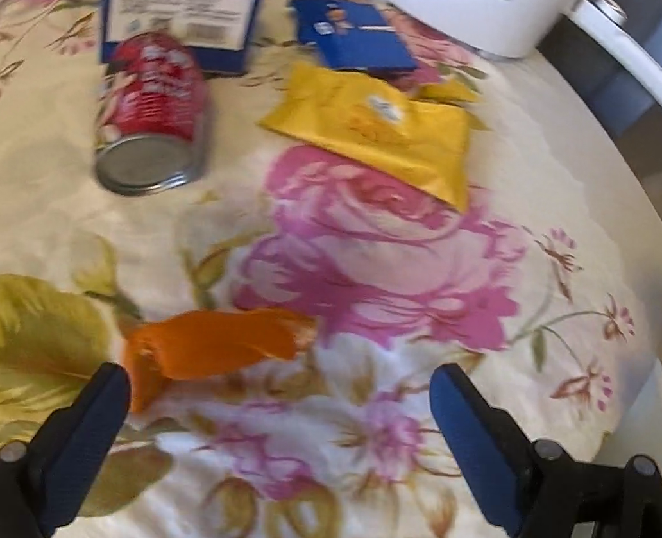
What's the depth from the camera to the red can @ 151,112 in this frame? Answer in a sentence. Relative to the camera, the red can @ 151,112 sits at a depth of 14.4 centimeters.
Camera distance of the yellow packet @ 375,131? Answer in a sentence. The yellow packet @ 375,131 has a depth from the camera of 21.8 centimeters.
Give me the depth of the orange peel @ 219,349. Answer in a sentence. The camera sees the orange peel @ 219,349 at a depth of 13.2 centimeters.
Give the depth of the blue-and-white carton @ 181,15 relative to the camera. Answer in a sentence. The blue-and-white carton @ 181,15 sits 17.2 centimeters from the camera.
